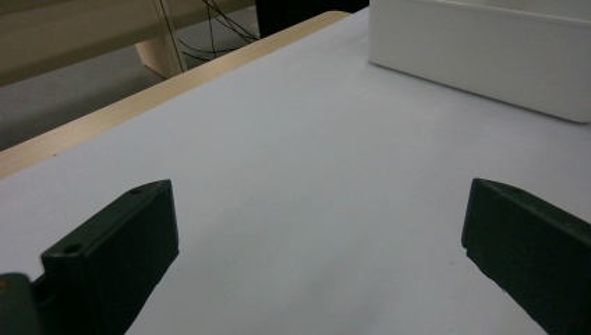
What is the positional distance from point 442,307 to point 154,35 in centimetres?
175.4

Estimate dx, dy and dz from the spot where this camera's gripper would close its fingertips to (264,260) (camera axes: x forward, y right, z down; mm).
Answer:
(104, -32, 59)

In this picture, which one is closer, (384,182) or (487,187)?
(487,187)

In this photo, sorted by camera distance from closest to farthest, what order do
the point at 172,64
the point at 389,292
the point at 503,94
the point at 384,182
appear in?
the point at 389,292, the point at 384,182, the point at 503,94, the point at 172,64

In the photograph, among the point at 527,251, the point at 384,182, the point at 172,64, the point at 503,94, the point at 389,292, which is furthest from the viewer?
the point at 172,64

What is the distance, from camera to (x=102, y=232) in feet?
0.208

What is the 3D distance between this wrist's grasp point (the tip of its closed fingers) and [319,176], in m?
0.162

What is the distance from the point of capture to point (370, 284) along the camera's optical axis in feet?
0.661

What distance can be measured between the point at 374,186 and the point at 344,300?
0.344ft

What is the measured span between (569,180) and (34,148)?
0.558 meters

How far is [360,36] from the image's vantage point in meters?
0.510

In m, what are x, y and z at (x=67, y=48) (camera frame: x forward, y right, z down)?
(1.313, -0.998, -0.524)

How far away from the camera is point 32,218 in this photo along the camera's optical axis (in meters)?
0.254

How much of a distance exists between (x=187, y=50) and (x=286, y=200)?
213.8 centimetres

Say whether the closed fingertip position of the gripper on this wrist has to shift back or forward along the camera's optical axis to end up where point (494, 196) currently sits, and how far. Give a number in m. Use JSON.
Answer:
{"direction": "back", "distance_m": 0.030}

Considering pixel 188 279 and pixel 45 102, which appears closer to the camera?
pixel 188 279

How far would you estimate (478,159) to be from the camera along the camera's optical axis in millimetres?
281

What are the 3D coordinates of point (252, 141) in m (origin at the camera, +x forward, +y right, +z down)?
(0.317, -0.044, -0.027)

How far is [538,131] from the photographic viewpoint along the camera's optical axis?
0.305 metres

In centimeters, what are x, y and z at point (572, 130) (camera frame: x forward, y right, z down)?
(30.3, 27.9, -3.8)

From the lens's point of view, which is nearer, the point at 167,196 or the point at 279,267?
the point at 167,196

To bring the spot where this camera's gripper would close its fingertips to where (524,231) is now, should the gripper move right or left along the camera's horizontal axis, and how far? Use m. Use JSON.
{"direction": "right", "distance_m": 0.048}

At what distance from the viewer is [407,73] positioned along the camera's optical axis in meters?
0.396

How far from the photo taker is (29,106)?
1720 millimetres

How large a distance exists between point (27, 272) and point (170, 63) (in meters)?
1.718

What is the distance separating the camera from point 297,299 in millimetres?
196

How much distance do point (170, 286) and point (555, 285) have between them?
0.207 m
